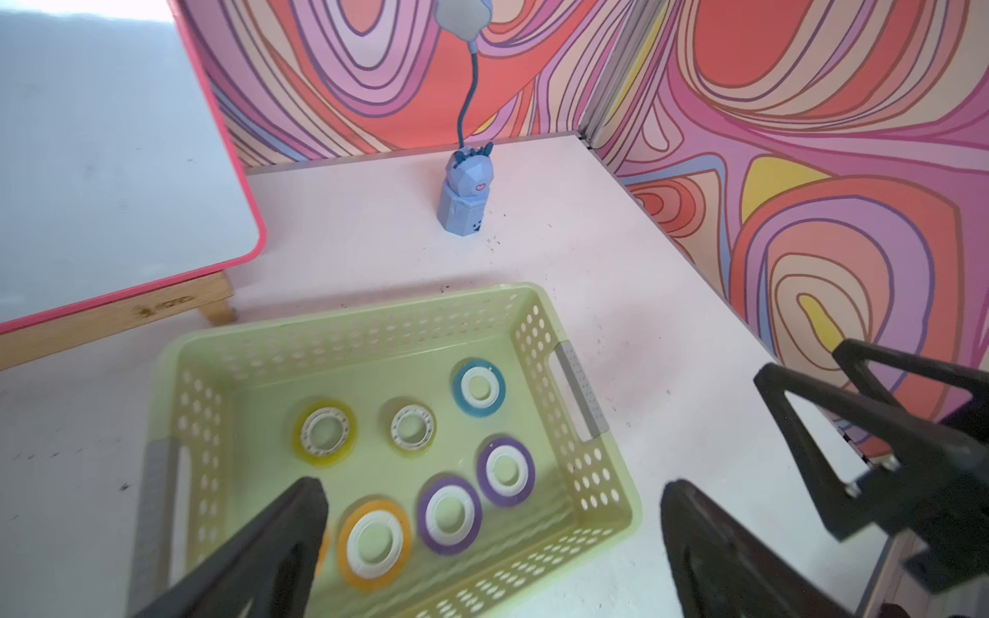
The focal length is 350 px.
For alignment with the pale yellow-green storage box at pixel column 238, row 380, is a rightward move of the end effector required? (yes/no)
no
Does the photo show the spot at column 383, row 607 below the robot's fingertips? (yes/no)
yes
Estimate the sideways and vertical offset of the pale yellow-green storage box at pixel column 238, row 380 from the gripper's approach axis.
left: 21.1 cm, then down: 9.2 cm
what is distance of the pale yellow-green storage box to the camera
28.3 cm
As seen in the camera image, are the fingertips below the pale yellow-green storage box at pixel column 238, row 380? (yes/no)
yes
